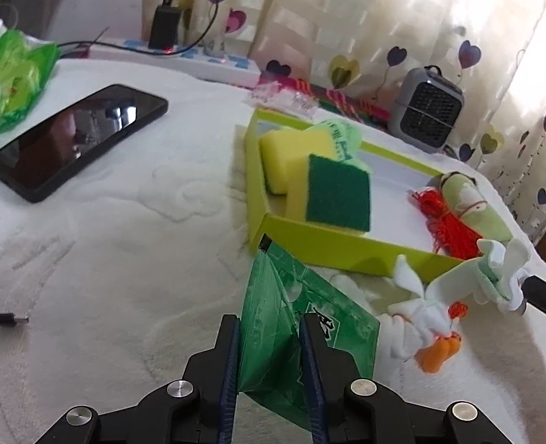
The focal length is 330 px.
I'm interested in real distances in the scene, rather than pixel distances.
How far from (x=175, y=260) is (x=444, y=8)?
0.630 metres

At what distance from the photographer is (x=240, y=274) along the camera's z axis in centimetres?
19.8

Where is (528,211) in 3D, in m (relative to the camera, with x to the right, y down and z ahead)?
(0.804, -0.043, 0.824)

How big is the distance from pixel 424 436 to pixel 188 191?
213 mm

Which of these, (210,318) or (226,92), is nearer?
(210,318)

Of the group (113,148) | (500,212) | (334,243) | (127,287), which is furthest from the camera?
(500,212)

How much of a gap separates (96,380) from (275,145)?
187 millimetres

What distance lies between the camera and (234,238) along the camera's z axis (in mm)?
218

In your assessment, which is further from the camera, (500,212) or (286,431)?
(500,212)

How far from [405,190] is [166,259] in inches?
10.86

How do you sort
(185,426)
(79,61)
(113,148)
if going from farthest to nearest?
(79,61), (113,148), (185,426)

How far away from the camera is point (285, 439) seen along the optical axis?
133 mm

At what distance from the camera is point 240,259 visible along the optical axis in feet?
0.679

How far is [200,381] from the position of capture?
0.256 ft

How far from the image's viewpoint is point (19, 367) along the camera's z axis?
110mm

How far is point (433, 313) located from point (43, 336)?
0.217 m

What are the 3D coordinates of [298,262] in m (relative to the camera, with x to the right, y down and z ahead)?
(0.011, 0.018, 0.146)

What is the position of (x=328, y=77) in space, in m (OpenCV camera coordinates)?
(0.106, -0.274, 0.587)

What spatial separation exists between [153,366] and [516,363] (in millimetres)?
293

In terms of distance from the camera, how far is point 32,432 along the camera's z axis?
0.304ft

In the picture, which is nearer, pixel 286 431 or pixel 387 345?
pixel 286 431

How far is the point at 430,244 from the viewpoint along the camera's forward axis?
11.50 inches

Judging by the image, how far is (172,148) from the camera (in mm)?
264
